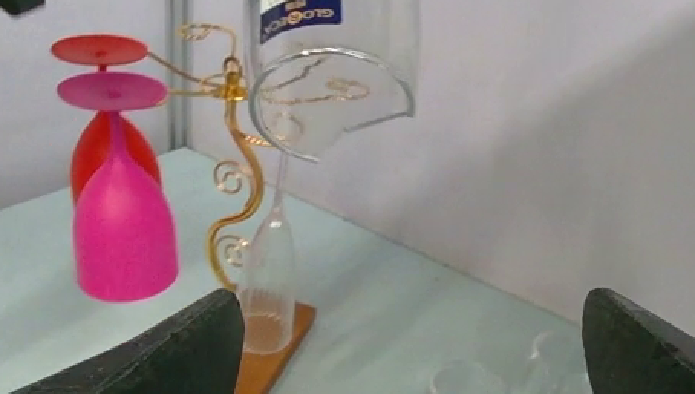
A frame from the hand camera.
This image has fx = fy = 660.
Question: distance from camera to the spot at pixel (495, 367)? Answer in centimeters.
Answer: about 78.3 centimeters

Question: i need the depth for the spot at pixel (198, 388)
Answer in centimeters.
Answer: about 12.0 centimeters

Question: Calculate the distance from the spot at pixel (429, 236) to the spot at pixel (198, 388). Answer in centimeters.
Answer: about 89.9 centimeters

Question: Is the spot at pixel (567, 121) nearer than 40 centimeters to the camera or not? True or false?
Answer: false

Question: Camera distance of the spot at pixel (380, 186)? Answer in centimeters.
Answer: about 102.6 centimeters

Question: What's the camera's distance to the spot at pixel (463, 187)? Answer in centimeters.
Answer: about 94.0 centimeters

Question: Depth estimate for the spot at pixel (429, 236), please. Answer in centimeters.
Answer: about 100.5 centimeters

